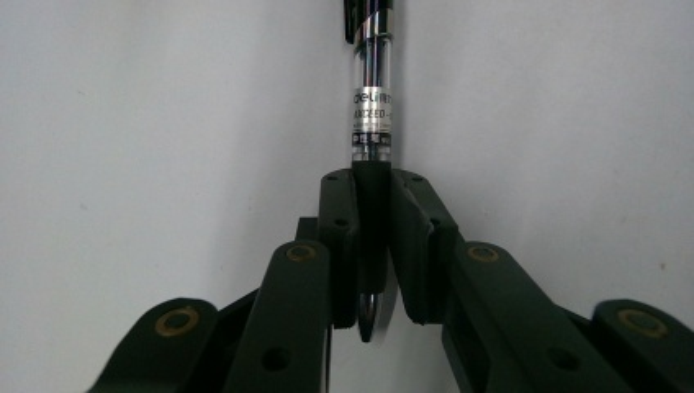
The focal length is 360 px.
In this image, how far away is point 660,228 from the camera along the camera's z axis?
9.1cm

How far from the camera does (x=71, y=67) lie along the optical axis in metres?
0.143

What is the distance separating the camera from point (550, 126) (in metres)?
0.097

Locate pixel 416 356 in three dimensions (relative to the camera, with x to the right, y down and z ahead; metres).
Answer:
(0.022, 0.050, 0.109)

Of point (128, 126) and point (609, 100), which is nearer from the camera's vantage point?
point (609, 100)

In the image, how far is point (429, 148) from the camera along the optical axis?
0.106 m

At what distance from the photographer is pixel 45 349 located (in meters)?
0.153

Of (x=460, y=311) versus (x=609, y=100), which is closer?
(x=460, y=311)

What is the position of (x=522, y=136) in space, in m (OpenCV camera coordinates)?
(0.050, -0.017, 0.099)

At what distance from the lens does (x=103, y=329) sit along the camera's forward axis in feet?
0.470

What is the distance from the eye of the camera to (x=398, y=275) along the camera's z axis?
0.087 m

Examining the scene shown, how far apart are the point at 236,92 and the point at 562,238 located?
11.2cm

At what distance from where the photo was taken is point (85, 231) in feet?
0.473

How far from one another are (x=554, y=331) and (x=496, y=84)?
0.071m

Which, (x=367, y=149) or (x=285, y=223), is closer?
(x=367, y=149)

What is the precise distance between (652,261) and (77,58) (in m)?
0.208

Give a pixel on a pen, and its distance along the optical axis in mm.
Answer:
[374, 99], 95 mm

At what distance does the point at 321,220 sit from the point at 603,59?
8.5 cm
